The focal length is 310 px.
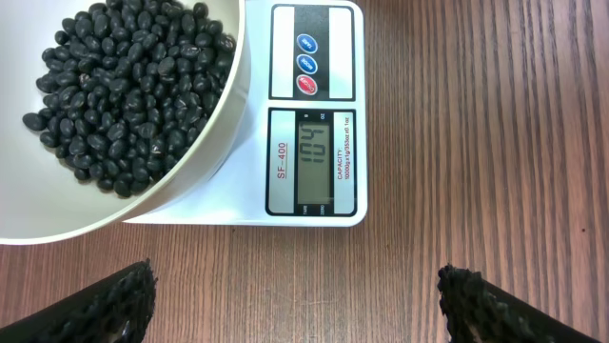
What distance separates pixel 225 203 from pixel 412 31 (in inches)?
6.96

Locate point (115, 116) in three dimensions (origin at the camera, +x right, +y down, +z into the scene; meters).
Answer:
(-0.106, -0.031, 0.171)

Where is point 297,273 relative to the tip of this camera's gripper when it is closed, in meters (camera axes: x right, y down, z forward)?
(-0.004, 0.033, 0.107)

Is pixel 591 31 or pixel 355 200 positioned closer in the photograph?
pixel 355 200

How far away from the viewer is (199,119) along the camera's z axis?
0.541 feet

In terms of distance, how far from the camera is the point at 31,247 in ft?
0.725

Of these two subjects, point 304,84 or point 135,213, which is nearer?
point 135,213

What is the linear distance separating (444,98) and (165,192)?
186 millimetres

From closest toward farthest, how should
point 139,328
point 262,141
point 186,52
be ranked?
1. point 139,328
2. point 186,52
3. point 262,141

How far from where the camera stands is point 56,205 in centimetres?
16.0

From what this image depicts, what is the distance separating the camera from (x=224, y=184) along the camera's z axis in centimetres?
19.2

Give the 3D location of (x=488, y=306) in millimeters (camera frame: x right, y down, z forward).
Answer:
(46, 34, 77)

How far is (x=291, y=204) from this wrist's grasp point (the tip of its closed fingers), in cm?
9.5

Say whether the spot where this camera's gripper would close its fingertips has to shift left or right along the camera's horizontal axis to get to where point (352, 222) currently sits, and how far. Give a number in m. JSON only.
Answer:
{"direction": "right", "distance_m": 0.030}

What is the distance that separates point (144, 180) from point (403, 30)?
0.199 meters

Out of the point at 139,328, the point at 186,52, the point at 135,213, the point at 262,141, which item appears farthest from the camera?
the point at 262,141

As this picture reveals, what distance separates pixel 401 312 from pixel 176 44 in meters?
0.212

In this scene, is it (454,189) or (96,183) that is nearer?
(96,183)

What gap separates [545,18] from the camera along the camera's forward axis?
0.704 ft

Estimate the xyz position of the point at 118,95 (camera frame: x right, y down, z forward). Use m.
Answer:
(-0.103, -0.042, 0.169)

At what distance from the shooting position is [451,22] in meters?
0.219

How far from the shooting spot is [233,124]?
13.6cm

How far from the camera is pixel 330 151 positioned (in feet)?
0.637

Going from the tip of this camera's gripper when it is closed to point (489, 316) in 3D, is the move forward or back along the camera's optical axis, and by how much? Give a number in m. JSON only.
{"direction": "back", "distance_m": 0.019}

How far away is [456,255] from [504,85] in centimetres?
12.1

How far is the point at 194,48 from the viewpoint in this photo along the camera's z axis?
6.75 inches

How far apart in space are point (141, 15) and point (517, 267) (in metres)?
0.275
